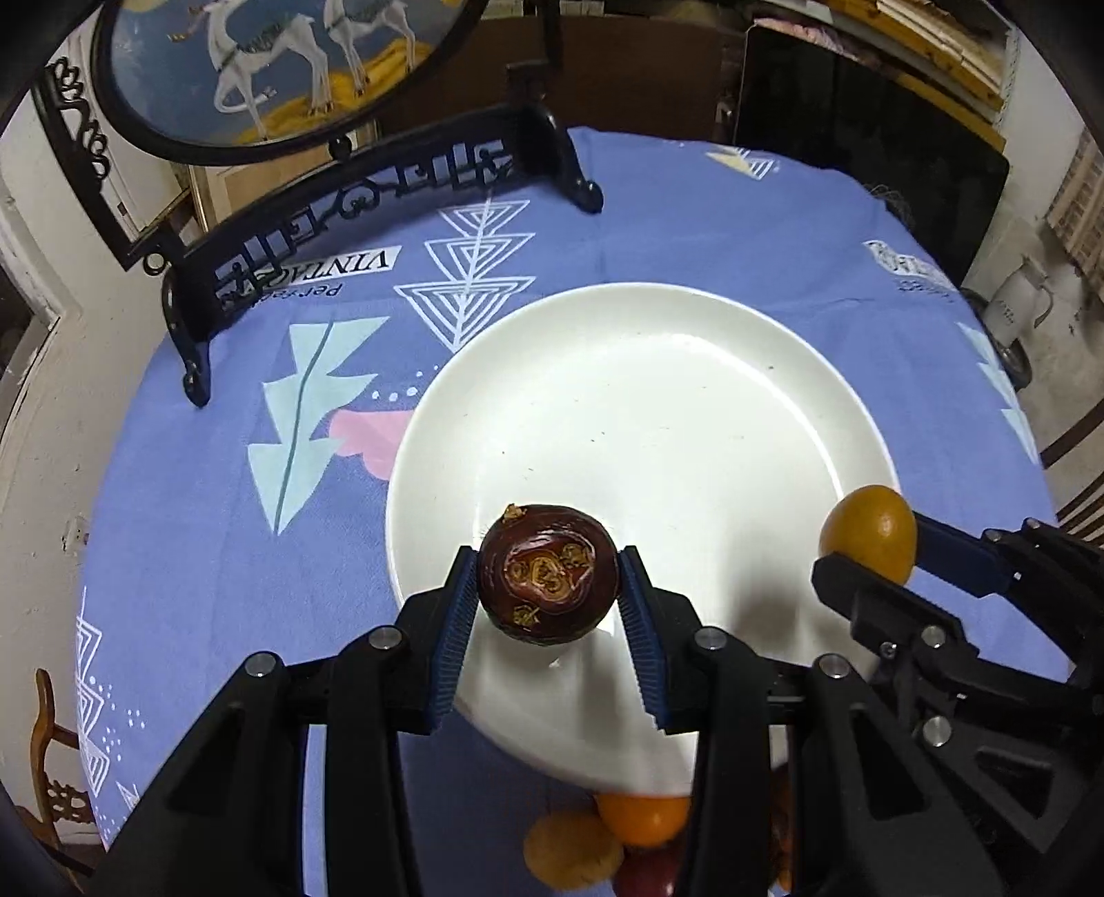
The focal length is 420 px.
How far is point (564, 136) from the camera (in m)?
0.288
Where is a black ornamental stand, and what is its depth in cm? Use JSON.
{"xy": [359, 201], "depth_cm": 28.3}
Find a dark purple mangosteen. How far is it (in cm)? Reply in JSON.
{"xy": [548, 574], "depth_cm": 10.6}
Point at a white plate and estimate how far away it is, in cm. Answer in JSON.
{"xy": [656, 386], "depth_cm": 22.7}
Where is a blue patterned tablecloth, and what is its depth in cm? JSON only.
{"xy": [690, 206], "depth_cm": 32.9}
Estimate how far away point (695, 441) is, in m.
0.212
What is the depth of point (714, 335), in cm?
22.9
